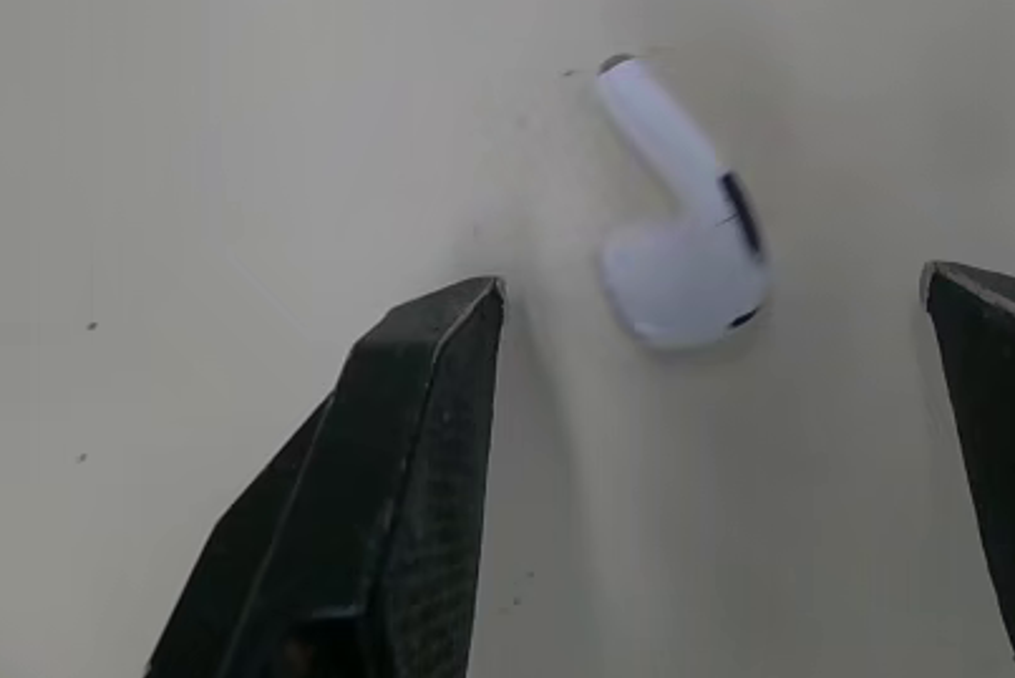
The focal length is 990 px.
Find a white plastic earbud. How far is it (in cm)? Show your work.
Position in the image: (688, 278)
Edges: (680, 110), (687, 347)
Span in the image = √((687 − 680)² + (347 − 110)²) = 237 px
Actual span ≈ 2.5 cm
Distance = focal length × actual span ÷ span in the image = 990 × 2.5 ÷ 237 = 10.4 cm
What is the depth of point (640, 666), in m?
0.107
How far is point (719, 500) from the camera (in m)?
0.106
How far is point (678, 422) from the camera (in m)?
0.106
